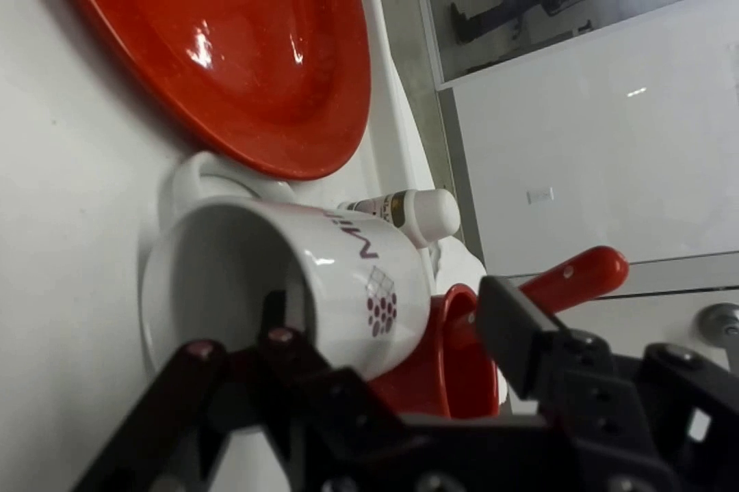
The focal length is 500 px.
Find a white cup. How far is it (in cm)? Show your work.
Pixel: (248, 248)
Edges: (144, 281), (429, 293)
Span in pixels = sqrt((429 - 144)^2 + (293 - 281)^2) = 285 px
True span: about 11.1 cm
Distance = focal length * true span / span in pixels = 500 * 11.1 / 285 = 19.5 cm
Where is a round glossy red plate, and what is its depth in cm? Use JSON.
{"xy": [254, 65], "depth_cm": 27.8}
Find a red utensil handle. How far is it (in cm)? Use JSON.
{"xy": [588, 275], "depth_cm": 17.6}
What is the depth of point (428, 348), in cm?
22.9
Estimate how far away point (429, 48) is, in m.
3.221
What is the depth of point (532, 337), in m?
0.134
